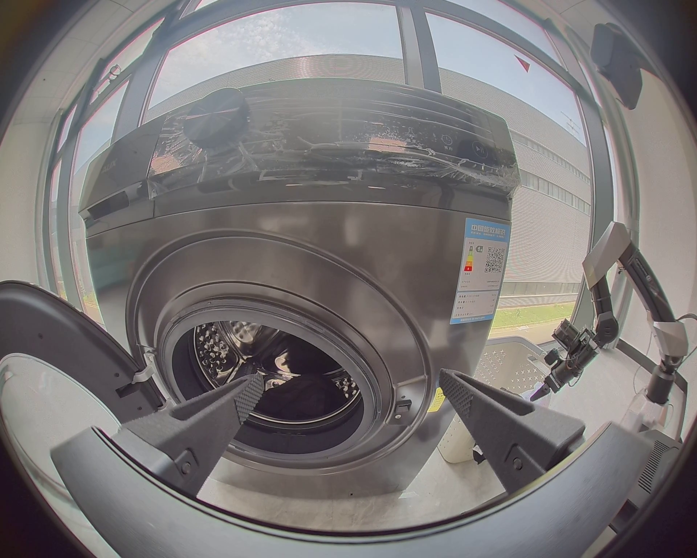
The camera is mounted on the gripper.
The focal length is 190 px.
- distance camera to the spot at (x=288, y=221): 14.0 cm
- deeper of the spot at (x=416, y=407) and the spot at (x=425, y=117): The spot at (x=416, y=407)
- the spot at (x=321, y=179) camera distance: 12.8 cm
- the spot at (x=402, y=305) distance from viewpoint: 17.2 cm
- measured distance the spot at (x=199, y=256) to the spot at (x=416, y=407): 31.2 cm
